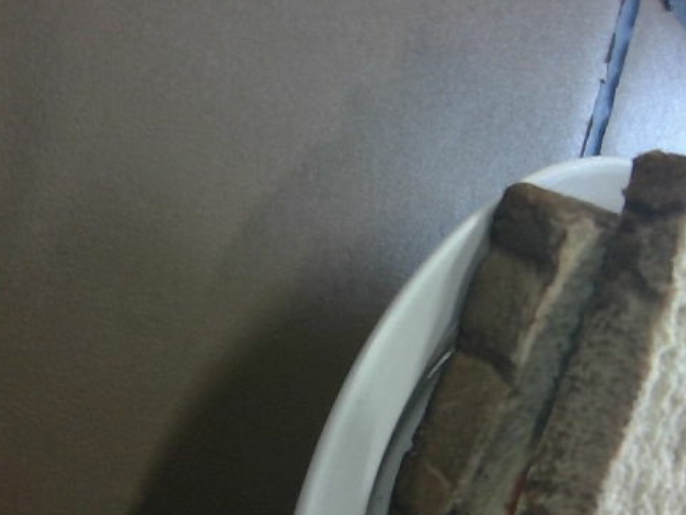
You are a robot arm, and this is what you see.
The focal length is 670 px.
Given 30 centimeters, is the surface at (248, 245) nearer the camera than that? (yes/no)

Yes

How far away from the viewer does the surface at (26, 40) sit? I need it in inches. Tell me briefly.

The surface at (26, 40) lies at roughly 4.5 inches from the camera.

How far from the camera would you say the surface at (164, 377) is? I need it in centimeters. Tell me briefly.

The distance between the lens and the surface at (164, 377) is 13.7 centimeters.

